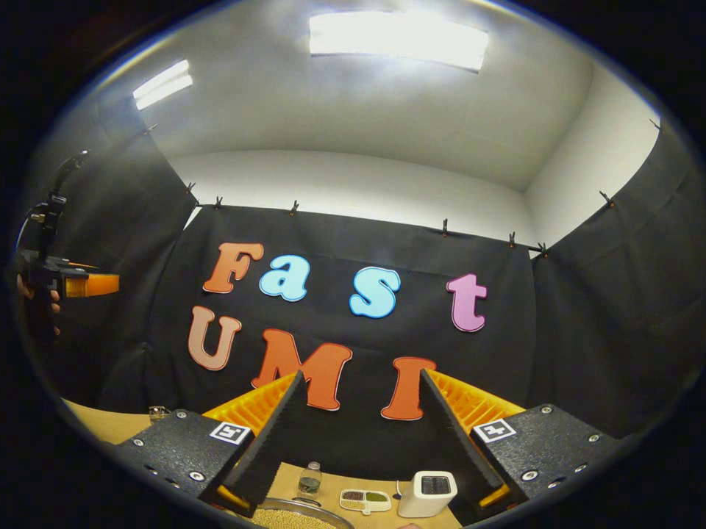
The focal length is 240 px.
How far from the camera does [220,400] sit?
66.9 centimetres

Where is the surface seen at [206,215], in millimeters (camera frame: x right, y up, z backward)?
(-655, 266, -930)

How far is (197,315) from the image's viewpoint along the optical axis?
75.6 cm

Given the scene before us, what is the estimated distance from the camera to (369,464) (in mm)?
537

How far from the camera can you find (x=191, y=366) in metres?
0.709

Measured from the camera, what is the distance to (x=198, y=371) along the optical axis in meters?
0.705

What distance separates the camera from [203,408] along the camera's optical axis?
2.153 ft

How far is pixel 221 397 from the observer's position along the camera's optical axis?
67.1 centimetres

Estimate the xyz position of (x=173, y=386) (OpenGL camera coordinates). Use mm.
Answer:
(-764, -551, -669)

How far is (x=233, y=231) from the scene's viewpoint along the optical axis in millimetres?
914

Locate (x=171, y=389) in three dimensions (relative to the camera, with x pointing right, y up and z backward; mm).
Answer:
(-776, -568, -662)

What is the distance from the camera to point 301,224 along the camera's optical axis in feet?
3.036
